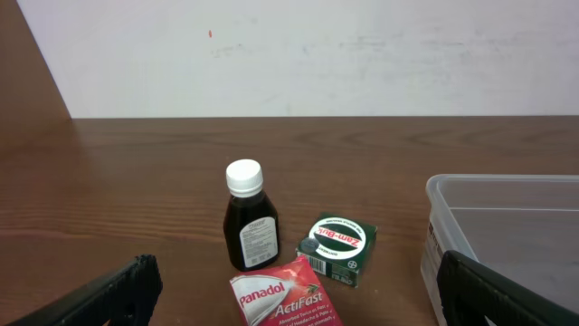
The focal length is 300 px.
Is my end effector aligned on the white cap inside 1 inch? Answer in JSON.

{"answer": false}

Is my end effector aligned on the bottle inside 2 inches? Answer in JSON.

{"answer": false}

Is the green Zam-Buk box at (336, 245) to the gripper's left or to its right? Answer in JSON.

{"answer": "right"}

